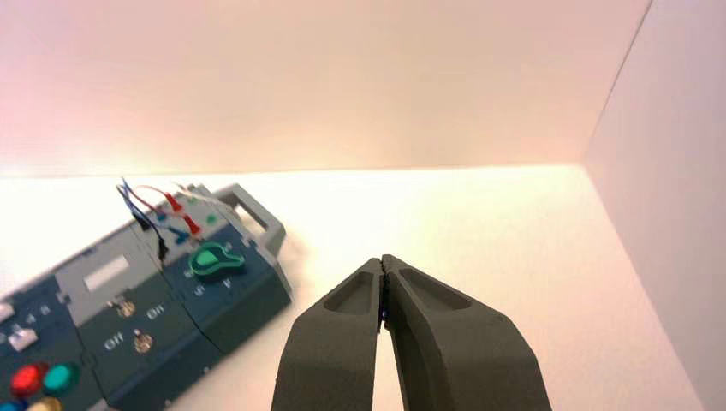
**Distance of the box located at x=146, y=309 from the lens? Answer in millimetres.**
approx. 400 mm

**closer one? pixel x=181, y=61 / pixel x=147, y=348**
pixel x=147, y=348

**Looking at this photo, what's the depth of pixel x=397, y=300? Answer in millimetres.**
approx. 112 mm

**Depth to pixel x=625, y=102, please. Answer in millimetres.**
approx. 464 mm

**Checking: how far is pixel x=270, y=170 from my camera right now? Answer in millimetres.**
approx. 651 mm

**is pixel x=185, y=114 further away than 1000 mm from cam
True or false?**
false

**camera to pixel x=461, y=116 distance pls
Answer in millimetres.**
approx. 541 mm

